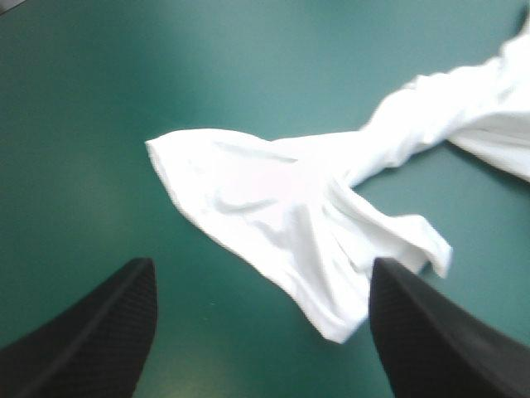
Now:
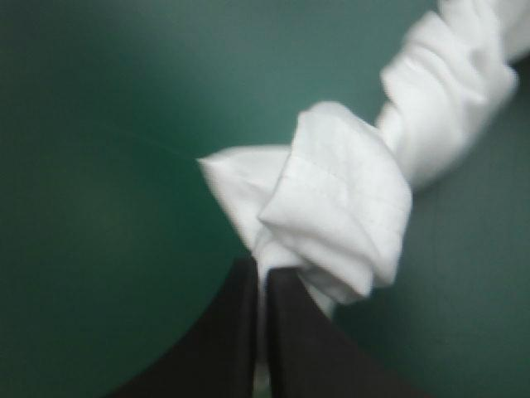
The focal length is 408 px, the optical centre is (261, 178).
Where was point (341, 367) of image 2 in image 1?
on the gripper
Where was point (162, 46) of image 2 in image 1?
[218, 50]
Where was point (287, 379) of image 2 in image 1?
on the gripper
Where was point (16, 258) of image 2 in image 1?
[43, 219]
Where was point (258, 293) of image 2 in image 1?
on the gripper
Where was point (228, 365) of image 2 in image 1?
on the gripper
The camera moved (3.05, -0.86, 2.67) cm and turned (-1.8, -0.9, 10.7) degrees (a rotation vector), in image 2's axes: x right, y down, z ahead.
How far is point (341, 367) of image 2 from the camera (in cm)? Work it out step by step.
Same point in image 1: it moves with the camera, so can't triangulate
Depth ≈ 6.6 cm
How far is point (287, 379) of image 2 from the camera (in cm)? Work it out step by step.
Same point in image 1: it moves with the camera, so can't triangulate
Depth ≈ 6.3 cm
